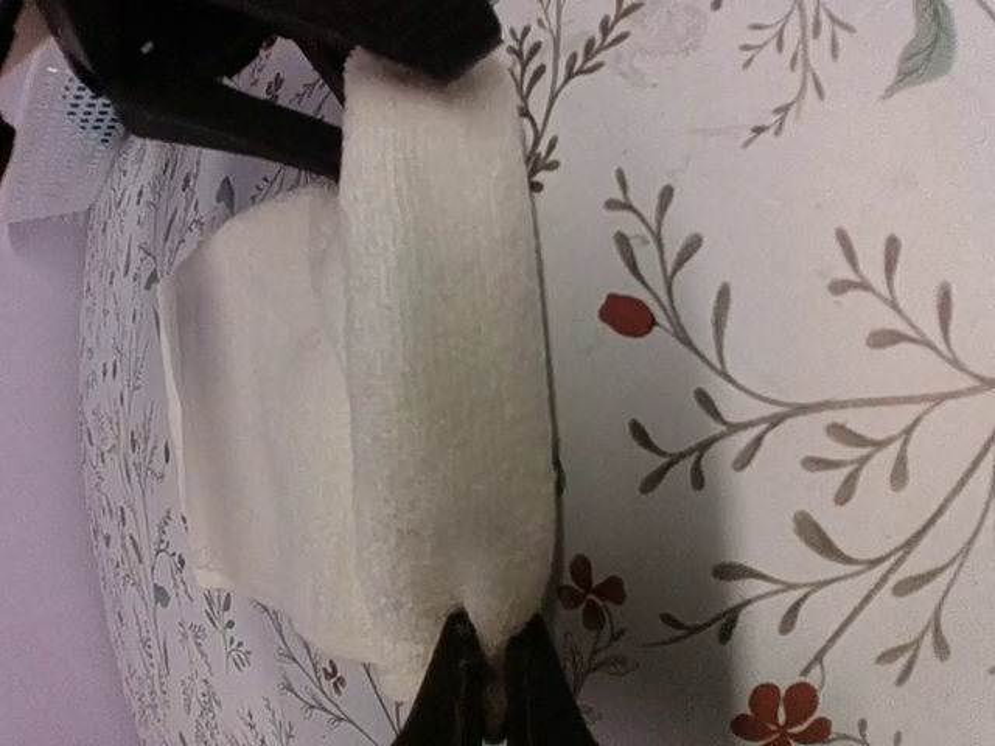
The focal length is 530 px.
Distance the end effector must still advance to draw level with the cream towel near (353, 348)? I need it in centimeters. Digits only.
1.1

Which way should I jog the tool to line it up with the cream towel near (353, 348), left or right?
left

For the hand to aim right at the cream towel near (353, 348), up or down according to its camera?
up

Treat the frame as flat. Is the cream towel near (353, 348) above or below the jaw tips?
above

